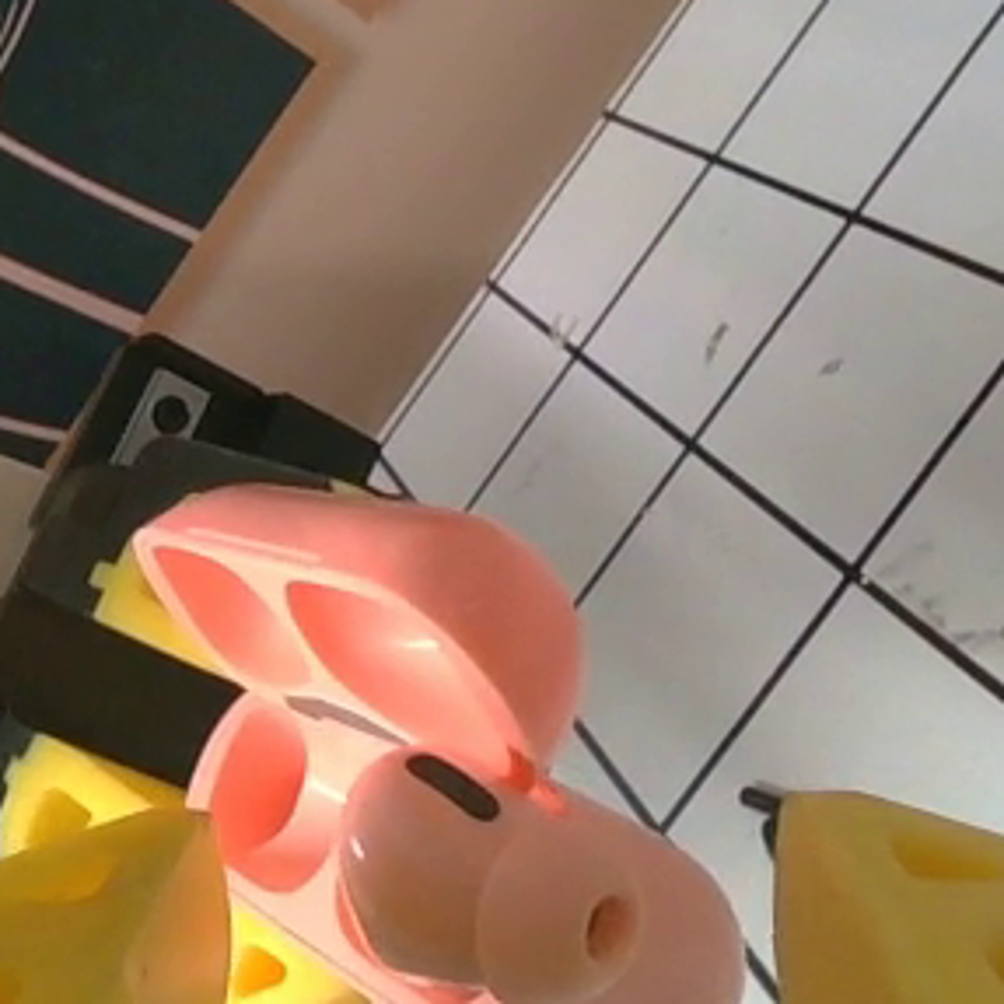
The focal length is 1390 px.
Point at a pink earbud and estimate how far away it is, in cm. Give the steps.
Location: (491, 890)
Edge pixels: (458, 986), (515, 791)
Size in the image = sqrt((515 - 458)**2 + (986 - 791)**2) = 203 px
True size ~ 1.4 cm
Depth = focal length * true size / size in the image = 1390 * 1.4 / 203 = 9.6 cm
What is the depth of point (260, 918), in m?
0.128
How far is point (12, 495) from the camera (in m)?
0.205
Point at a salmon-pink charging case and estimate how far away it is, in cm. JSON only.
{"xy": [376, 610], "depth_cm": 11.0}
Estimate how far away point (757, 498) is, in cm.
46.4
